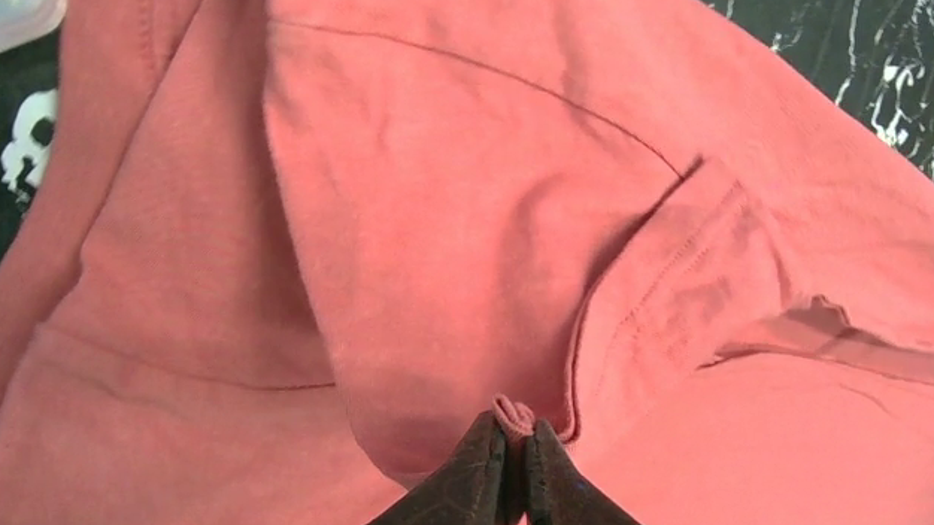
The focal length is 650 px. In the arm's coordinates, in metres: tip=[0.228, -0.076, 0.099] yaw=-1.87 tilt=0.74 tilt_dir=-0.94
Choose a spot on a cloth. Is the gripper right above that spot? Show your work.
Cloth: pixel (519, 194)
Spot straight below the gripper: (418, 353)
Offset right in the picture ≈ 0.042 m
Offset up in the picture ≈ 0.047 m
Picture right, in the arm's axes = (cos(yaw), sin(yaw)) = (cos(-1.87), sin(-1.87)) = (-0.295, -0.956)
Picture up, in the arm's axes = (-sin(yaw), cos(yaw)) = (0.956, -0.295)
Move = offset right * picture right + offset up * picture up = 0.042 * (-0.295, -0.956) + 0.047 * (0.956, -0.295) = (0.033, -0.054) m
New position = tip + move = (0.228, -0.076) + (0.033, -0.054) = (0.261, -0.130) m
Length of the move = sqrt(0.033^2 + (-0.054)^2) = 0.063 m
Lined up (within 0.02 m)? 0.063 >= 0.02, so no
